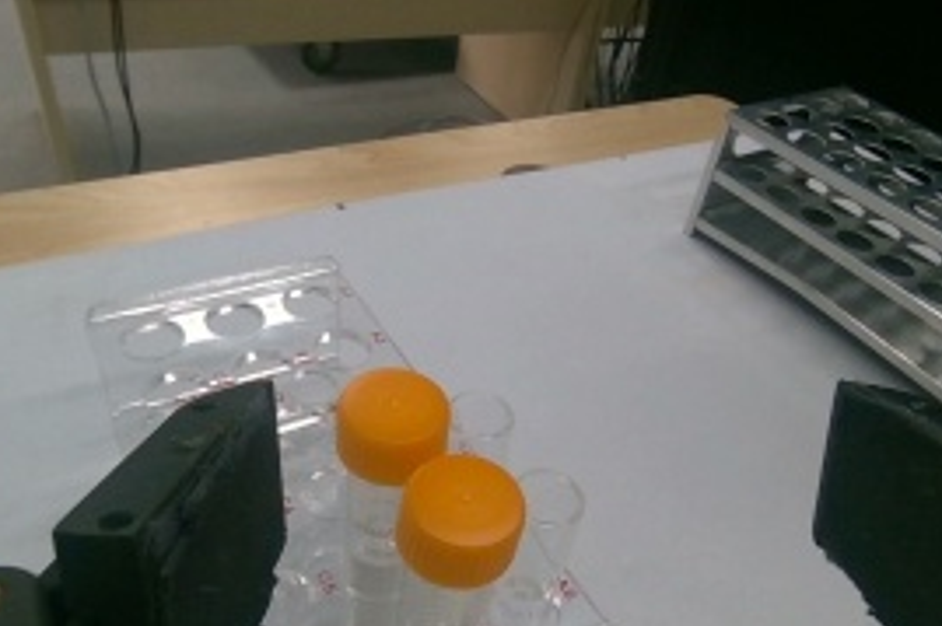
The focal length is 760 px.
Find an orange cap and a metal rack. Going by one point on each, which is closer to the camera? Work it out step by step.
Orange cap: pixel (460, 526), depth: about 12.1 cm
Metal rack: pixel (940, 225), depth: about 32.6 cm
Comparison: 12.1 < 32.6
Closer to the camera: orange cap
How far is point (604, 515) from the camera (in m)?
0.283
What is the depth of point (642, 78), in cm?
147.1
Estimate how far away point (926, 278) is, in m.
0.351
